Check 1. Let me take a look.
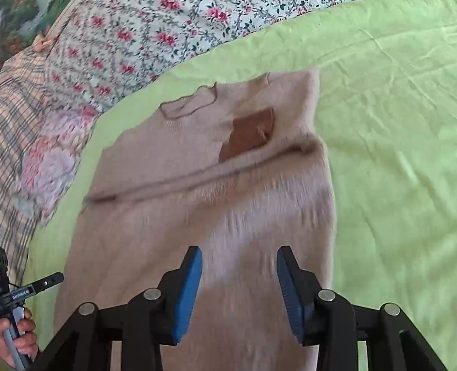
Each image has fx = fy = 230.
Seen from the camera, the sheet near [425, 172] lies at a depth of one hundred forty-one millimetres.
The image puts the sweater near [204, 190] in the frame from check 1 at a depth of two hundred eighty-two millimetres.
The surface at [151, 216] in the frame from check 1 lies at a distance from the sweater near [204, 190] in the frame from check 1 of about eighty-six millimetres.
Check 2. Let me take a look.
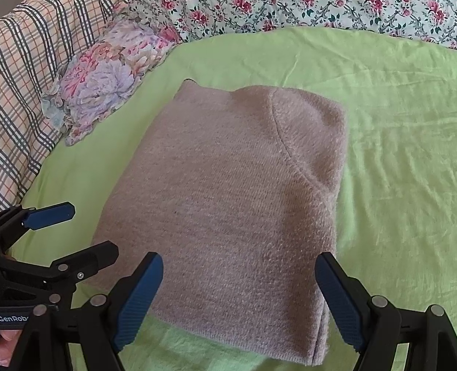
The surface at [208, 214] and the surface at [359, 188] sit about one hundred fifty-eight millimetres from each other.
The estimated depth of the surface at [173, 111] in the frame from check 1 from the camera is four hundred fifty-five millimetres.
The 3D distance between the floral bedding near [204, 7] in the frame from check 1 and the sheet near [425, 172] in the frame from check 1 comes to five hundred fifty-four millimetres.
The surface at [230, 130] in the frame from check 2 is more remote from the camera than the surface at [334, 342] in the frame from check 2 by one hundred eleven millimetres.
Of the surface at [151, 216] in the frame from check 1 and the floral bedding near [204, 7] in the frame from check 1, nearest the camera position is the surface at [151, 216] in the frame from check 1.
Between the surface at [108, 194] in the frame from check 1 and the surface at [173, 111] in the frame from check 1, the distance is two hundred sixteen millimetres.
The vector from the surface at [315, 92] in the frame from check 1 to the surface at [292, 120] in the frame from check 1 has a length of sixty-three millimetres.
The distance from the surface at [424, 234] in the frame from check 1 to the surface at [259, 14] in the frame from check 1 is five hundred forty-two millimetres.
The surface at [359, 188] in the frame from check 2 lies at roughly two hundred twelve millimetres from the camera.
